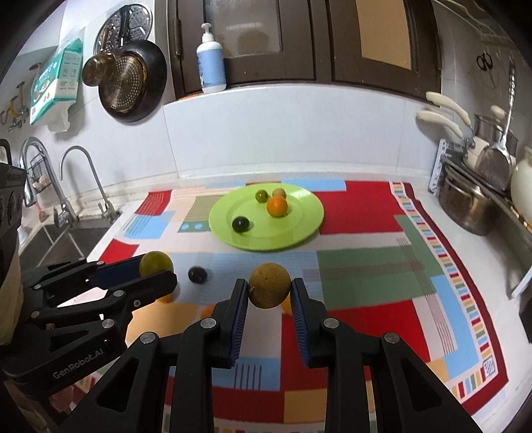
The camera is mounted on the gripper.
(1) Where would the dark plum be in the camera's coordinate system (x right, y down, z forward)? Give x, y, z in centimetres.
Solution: [-10.1, 6.4, 27.2]
